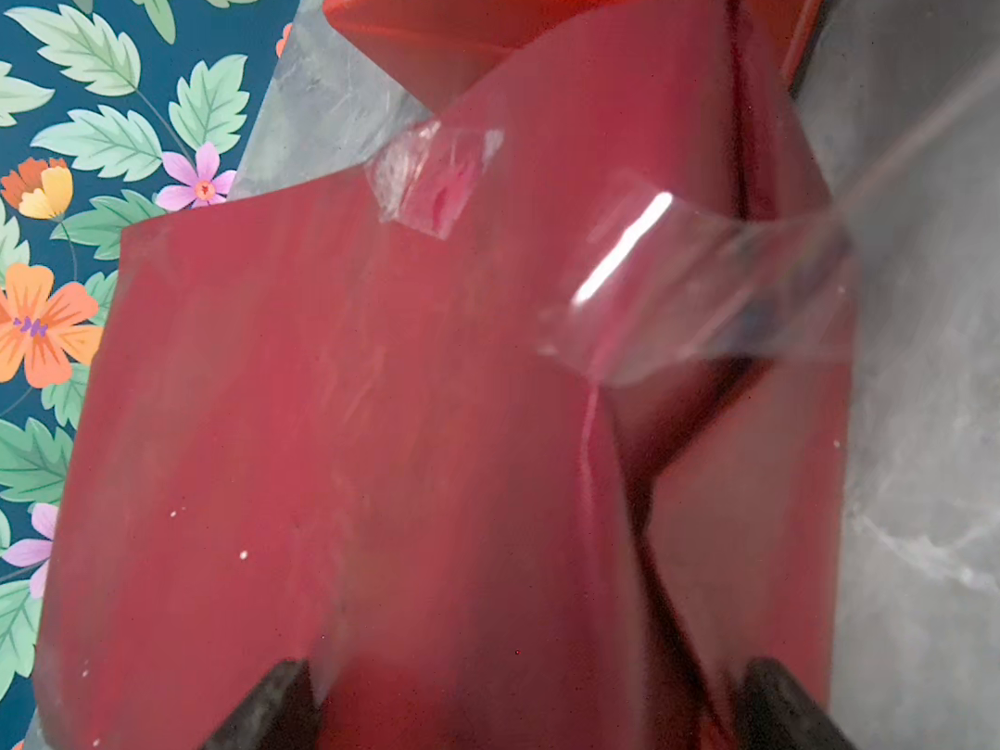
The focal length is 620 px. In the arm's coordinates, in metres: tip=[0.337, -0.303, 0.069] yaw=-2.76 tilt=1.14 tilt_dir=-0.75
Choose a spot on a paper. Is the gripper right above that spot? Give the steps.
Paper: at (352, 455)
Going straight down, the gripper lands at: (529, 702)
Gap right in the picture ≈ -0.019 m
Gap up in the picture ≈ 0.035 m
Picture right, in the arm's axes = (cos(yaw), sin(yaw)) = (cos(-2.76), sin(-2.76)) = (-0.928, -0.372)
Picture up, in the arm's axes = (-sin(yaw), cos(yaw)) = (0.372, -0.928)
Move = gap right × picture right + gap up × picture up = -0.019 × (-0.928, -0.372) + 0.035 × (0.372, -0.928) = (0.031, -0.025) m
New position = tip + move = (0.337, -0.303) + (0.031, -0.025) = (0.368, -0.328) m
Distance to move = √(0.031² + (-0.025)²) = 0.040 m
Lined up (within 0.02 m)? 0.040 ≥ 0.02, so no
